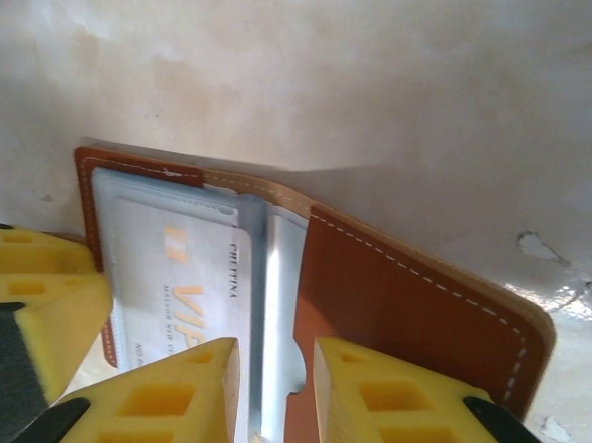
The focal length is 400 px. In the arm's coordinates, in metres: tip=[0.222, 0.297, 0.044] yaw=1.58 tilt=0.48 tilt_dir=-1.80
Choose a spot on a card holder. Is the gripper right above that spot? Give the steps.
Card holder: pixel (373, 292)
Spot straight below the gripper: (307, 314)
Error right in the picture ≈ 0.018 m
Error up in the picture ≈ 0.016 m
Picture right, in the arm's axes = (cos(yaw), sin(yaw)) = (cos(1.58), sin(1.58)) = (-0.009, 1.000)
Picture up, in the arm's axes = (-sin(yaw), cos(yaw)) = (-1.000, -0.009)
Move = error right × picture right + error up × picture up = 0.018 × (-0.009, 1.000) + 0.016 × (-1.000, -0.009) = (-0.016, 0.018) m
Goal = tip + move = (0.222, 0.297) + (-0.016, 0.018) = (0.206, 0.315) m
Length of the move = √((-0.016)² + 0.018²) = 0.024 m
Lined up (within 0.02 m)? 0.024 ≥ 0.02, so no
